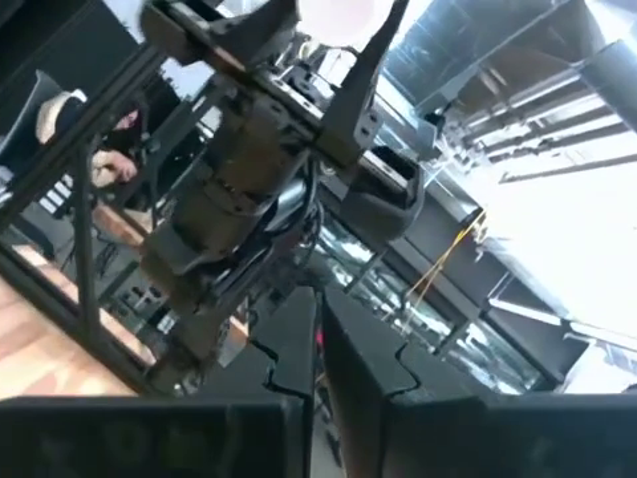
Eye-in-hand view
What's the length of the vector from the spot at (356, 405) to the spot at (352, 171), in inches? 7.1
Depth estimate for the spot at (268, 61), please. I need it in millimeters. 235
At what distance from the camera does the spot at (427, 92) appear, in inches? 114.7
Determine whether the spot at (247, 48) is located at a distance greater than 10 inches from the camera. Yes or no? No.
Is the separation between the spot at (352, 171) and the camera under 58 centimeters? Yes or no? Yes.
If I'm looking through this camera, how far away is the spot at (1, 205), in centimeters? 60.8
